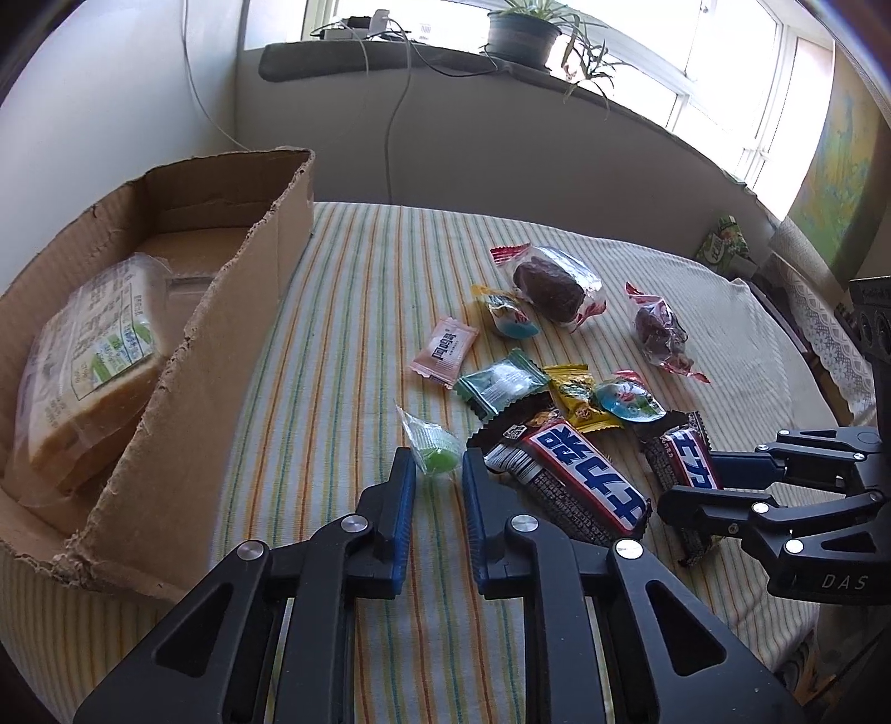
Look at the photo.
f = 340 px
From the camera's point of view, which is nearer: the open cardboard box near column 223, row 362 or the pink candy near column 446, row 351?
the open cardboard box

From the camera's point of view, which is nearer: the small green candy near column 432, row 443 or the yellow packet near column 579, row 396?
the small green candy

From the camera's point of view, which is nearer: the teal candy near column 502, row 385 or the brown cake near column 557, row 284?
the teal candy

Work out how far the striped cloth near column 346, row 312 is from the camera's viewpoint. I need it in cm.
approx. 17.5cm

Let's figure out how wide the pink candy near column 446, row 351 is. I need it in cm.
approx. 2.0cm

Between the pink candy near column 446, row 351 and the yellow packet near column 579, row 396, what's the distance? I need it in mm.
approx. 68mm

